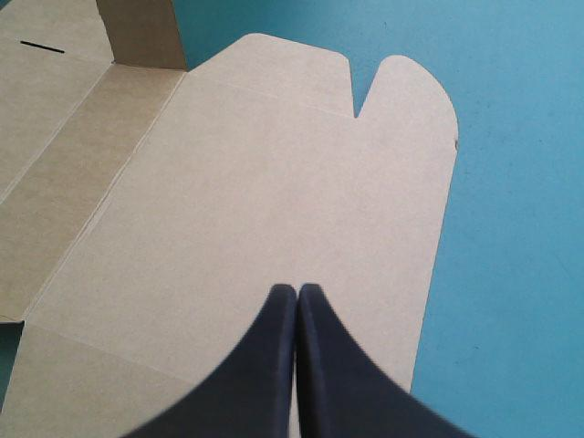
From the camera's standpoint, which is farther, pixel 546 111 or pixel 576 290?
pixel 546 111

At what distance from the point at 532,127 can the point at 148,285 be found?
38.2cm

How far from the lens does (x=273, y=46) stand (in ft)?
1.667

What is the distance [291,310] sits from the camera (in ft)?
0.332

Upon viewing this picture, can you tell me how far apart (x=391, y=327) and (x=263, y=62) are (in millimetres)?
309

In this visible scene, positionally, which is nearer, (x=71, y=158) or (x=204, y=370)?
(x=204, y=370)

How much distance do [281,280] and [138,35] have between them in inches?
11.30

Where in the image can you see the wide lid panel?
[255, 182]

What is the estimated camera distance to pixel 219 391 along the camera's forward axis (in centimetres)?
7.1

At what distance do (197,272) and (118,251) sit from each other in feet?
0.225

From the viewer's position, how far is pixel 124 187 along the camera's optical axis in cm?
40.3

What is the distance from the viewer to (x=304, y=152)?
42.9cm

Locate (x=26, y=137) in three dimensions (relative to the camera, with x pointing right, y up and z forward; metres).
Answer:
(-0.252, 0.058, 0.434)

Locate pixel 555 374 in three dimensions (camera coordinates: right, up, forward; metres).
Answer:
(0.188, -0.126, 0.323)

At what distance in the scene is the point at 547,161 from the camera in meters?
0.421

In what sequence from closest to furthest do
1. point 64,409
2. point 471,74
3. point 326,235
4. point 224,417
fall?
point 224,417 < point 64,409 < point 326,235 < point 471,74

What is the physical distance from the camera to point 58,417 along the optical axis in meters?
0.301

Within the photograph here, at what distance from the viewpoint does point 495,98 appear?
1.520 ft
